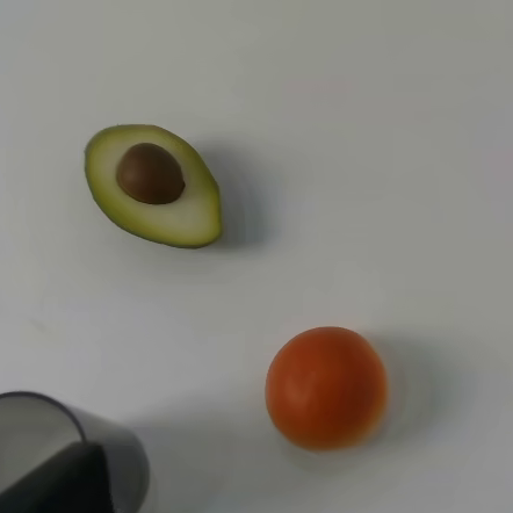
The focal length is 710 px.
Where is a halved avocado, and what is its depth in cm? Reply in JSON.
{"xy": [154, 186], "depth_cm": 41.0}
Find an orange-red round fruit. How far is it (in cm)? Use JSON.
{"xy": [327, 387], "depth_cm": 36.0}
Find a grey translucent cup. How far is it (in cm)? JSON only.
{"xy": [55, 430], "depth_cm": 33.7}
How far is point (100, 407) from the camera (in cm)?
42.0
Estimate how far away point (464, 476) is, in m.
0.40
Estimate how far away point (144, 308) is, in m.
0.44
